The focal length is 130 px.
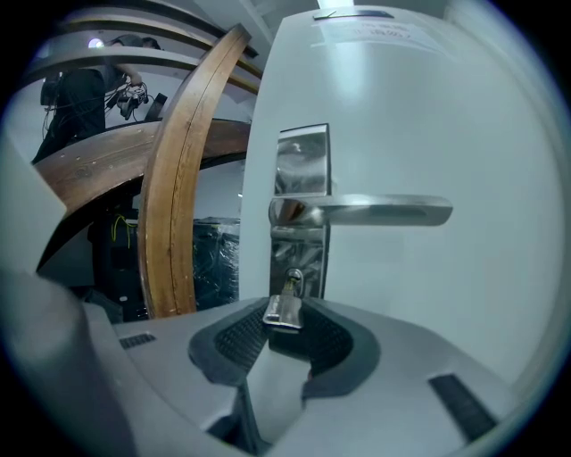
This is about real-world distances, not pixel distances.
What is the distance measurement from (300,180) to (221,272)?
80.0cm

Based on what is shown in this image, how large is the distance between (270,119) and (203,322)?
252 millimetres

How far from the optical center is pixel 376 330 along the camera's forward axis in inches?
1.90

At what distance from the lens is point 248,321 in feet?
0.246

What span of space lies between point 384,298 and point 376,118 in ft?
0.694

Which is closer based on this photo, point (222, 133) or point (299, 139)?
point (299, 139)

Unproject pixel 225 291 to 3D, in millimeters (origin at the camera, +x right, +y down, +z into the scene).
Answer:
(-387, 393, 758)

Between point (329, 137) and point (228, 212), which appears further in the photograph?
point (228, 212)

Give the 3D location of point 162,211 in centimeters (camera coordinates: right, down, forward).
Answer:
(-34.4, -4.9, 29.4)

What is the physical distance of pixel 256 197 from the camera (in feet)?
0.589

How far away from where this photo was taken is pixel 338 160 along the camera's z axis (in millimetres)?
139

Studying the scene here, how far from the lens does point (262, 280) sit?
17.4 centimetres

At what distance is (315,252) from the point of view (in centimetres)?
14.0

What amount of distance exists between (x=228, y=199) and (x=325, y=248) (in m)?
2.849

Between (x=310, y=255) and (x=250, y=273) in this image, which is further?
(x=250, y=273)

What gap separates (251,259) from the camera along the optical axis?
0.594ft

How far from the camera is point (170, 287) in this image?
0.311 m

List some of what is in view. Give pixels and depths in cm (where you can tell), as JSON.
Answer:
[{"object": "key", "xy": [282, 309], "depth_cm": 9.7}, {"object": "pale door", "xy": [429, 107]}, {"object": "polished steel plate", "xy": [302, 151], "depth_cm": 15.1}, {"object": "lever handle", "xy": [366, 210]}, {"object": "lock cylinder", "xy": [292, 282]}]
